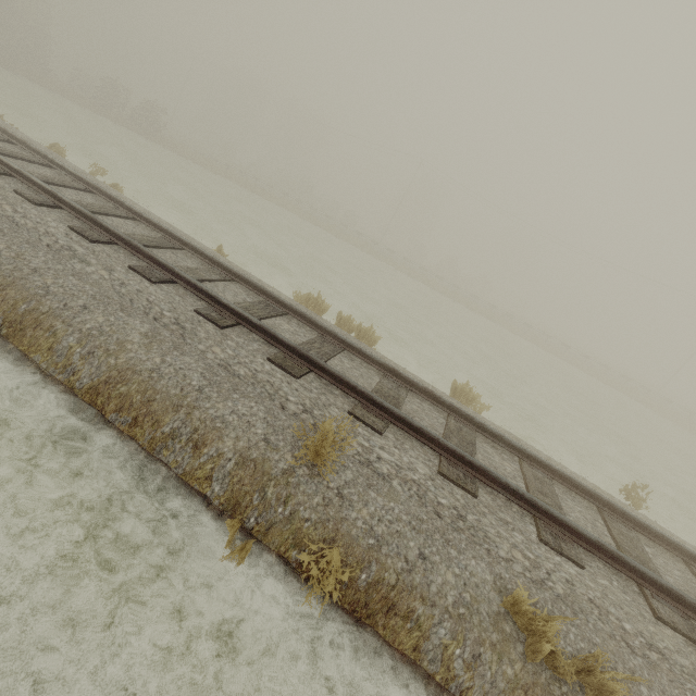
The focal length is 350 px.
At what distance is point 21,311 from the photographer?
4.24 metres

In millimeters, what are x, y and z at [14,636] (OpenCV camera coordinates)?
(-2441, 2115, 2549)

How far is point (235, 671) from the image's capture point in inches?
115

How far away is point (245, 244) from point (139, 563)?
15367 millimetres

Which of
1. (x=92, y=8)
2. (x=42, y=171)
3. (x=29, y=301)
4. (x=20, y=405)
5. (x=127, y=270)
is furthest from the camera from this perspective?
(x=92, y=8)

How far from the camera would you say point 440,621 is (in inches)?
124

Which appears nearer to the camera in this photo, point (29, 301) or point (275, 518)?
point (275, 518)

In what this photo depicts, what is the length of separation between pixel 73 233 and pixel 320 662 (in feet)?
22.7

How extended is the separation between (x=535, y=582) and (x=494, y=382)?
41.1 ft

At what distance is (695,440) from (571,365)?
948 cm

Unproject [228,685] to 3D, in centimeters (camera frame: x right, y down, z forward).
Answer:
(-97, 276, 285)

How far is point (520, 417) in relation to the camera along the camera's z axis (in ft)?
42.0

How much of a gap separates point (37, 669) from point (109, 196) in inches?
341

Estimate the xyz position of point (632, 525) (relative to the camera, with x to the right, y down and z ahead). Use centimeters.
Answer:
(464, 290, 568)

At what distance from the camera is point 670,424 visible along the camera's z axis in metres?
27.5

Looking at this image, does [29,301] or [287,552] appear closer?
[287,552]

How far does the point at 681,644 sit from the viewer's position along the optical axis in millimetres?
3812

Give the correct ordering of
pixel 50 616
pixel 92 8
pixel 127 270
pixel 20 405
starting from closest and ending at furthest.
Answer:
1. pixel 50 616
2. pixel 20 405
3. pixel 127 270
4. pixel 92 8

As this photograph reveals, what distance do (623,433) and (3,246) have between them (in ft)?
77.1

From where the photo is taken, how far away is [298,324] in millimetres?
6887

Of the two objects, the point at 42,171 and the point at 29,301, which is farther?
the point at 42,171

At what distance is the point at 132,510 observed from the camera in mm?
3469

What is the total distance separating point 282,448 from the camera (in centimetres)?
388
